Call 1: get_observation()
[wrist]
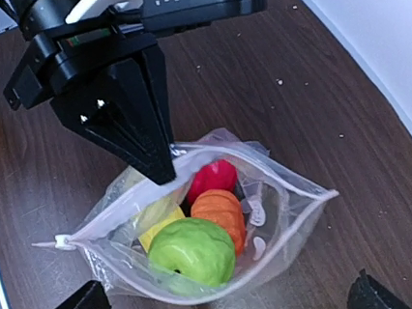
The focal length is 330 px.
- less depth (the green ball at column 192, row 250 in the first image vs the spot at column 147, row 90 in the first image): the spot at column 147, row 90 in the first image
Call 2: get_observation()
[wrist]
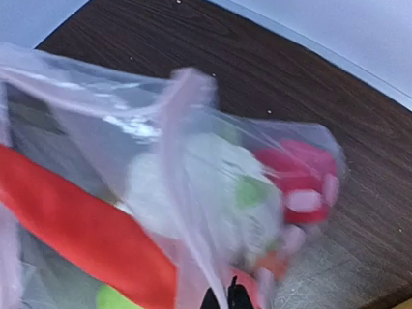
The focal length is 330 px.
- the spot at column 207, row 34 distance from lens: 55.3 cm
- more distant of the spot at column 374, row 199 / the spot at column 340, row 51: the spot at column 340, row 51
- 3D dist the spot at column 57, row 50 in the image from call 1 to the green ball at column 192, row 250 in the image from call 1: 19.2 cm
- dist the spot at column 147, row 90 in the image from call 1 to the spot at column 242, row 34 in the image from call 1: 46.2 cm
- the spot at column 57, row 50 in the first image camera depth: 13.5 cm
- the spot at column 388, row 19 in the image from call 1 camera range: 48.7 cm
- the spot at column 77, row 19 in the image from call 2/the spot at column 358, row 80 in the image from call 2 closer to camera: the spot at column 358, row 80 in the image from call 2
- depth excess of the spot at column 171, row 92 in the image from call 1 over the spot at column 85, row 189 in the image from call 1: 7.1 cm
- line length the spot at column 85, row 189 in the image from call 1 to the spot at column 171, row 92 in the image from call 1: 20.4 cm
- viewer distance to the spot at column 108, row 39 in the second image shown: 58.9 cm
